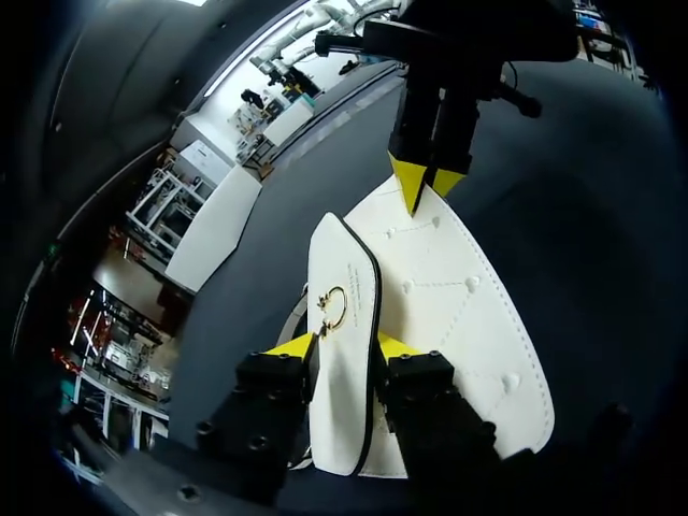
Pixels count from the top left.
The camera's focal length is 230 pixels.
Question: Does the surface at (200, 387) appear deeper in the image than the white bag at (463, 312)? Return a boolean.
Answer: True

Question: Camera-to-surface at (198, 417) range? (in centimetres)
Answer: 28.2 centimeters from the camera.

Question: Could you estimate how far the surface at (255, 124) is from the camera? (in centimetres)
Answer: Looks like 390.3 centimeters.

